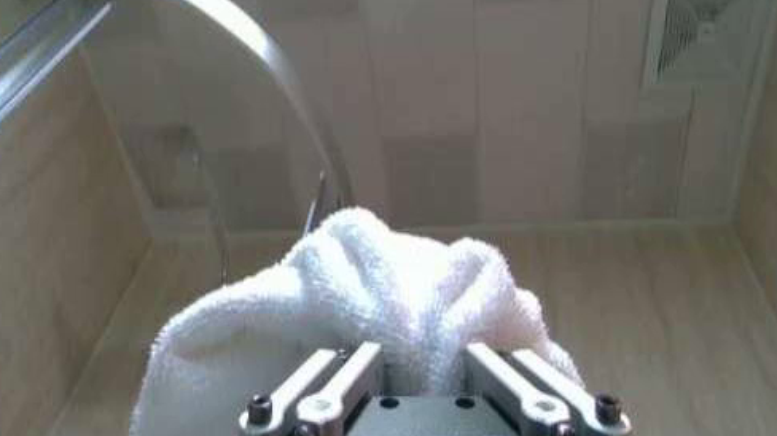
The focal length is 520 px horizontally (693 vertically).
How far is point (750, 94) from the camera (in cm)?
147.0
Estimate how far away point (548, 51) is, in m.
1.486
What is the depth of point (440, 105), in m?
1.599
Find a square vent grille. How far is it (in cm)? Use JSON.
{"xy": [710, 5], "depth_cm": 137.7}
